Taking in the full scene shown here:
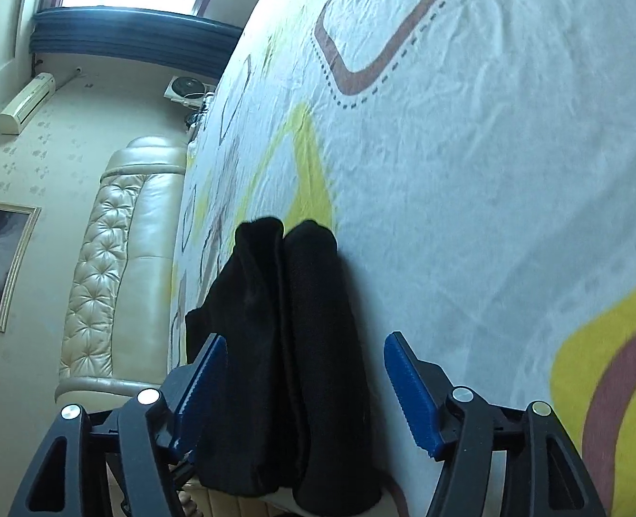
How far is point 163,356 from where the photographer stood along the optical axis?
1029 mm

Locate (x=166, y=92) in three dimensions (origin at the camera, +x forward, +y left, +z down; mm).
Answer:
(2037, 1337, -1498)

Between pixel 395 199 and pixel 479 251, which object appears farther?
pixel 395 199

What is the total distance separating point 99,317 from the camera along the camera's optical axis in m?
1.015

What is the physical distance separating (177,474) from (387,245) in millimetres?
427

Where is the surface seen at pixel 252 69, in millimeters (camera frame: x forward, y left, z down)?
(565, 148, -442)

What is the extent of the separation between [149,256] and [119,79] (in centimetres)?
232.2

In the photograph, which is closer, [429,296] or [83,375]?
[429,296]

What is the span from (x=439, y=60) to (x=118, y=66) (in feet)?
11.244

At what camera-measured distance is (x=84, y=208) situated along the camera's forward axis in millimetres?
1435

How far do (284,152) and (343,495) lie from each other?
0.295 m

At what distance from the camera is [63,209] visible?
1367 millimetres

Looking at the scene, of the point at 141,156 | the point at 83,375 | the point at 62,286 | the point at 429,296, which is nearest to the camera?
the point at 429,296

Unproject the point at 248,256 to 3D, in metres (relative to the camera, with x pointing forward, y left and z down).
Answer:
(0.163, 0.039, -0.001)

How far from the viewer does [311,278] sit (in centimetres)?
15.1

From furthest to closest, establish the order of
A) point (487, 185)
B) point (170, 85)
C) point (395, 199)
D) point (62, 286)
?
point (170, 85), point (62, 286), point (395, 199), point (487, 185)

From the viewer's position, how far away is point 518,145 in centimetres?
8.9

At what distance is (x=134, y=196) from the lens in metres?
1.391

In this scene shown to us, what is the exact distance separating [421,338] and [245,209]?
0.309m

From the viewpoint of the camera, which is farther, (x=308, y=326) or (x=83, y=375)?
(x=83, y=375)

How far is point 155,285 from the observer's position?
117.9 cm

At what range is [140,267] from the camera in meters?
1.201
